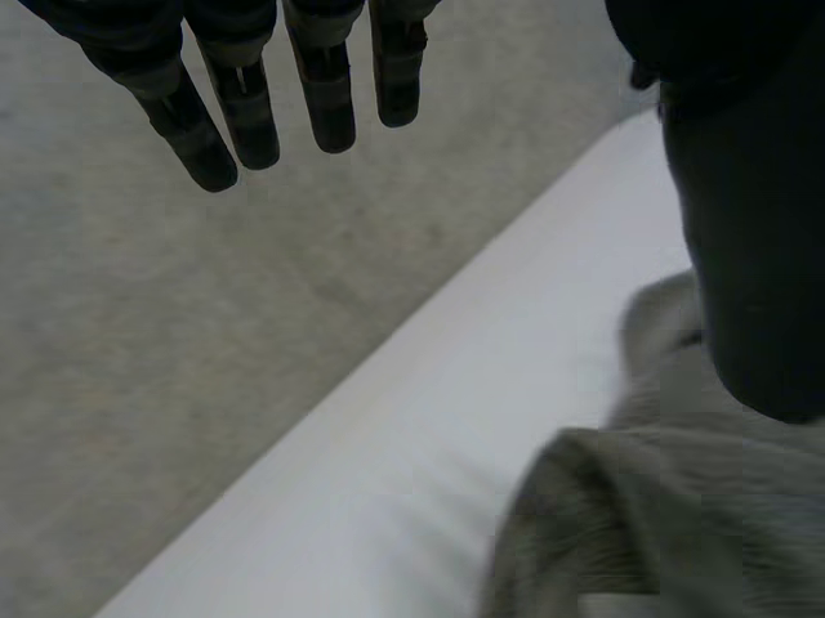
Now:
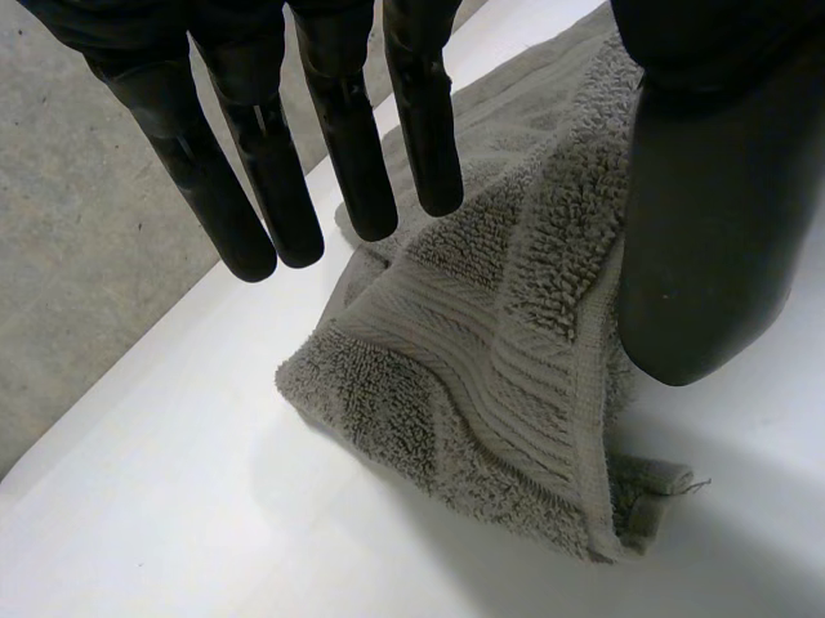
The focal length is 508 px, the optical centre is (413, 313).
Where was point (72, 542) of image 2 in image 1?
out of view
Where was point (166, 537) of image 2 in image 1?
out of view
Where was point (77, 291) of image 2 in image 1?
[124, 483]
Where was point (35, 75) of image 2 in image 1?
[122, 277]
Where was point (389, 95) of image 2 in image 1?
[447, 283]
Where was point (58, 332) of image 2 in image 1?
[96, 528]
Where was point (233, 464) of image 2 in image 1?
out of view
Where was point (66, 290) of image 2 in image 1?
[112, 482]
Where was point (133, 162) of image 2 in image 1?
[198, 353]
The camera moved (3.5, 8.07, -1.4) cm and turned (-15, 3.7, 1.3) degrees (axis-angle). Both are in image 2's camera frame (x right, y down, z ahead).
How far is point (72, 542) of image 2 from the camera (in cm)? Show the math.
Match in image 1: out of view, so can't triangulate
Depth ≈ 36.8 cm
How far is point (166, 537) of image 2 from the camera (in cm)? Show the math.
Match in image 1: out of view, so can't triangulate
Depth ≈ 29.0 cm
